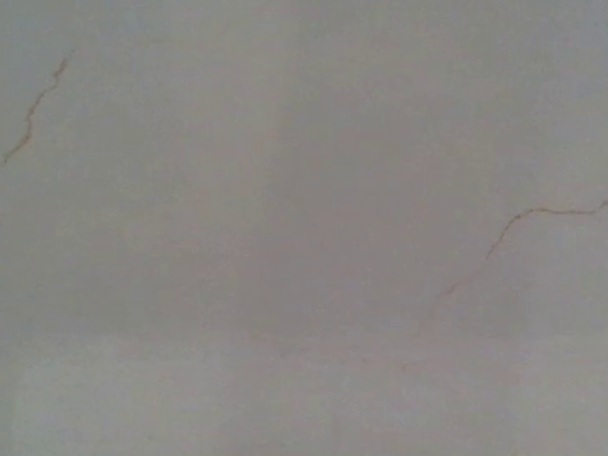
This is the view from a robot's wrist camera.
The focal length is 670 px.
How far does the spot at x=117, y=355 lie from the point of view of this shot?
0.254 metres or so.
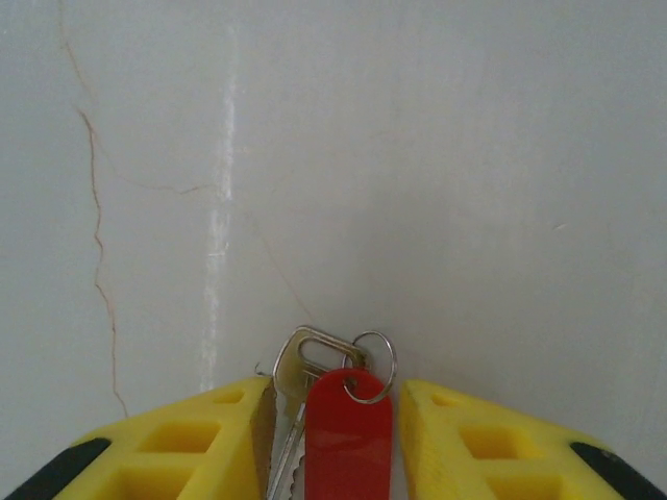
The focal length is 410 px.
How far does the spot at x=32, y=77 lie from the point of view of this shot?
0.116 metres or so.
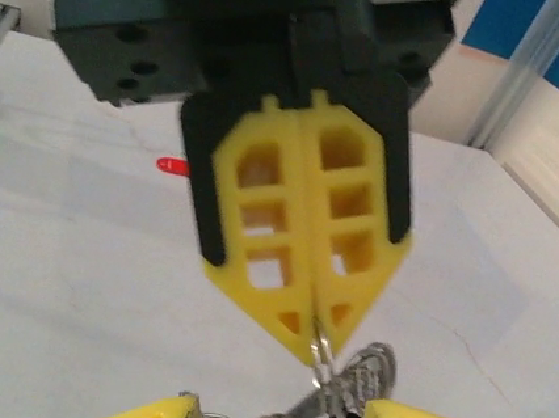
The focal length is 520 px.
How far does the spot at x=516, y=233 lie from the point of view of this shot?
0.626 metres or so.
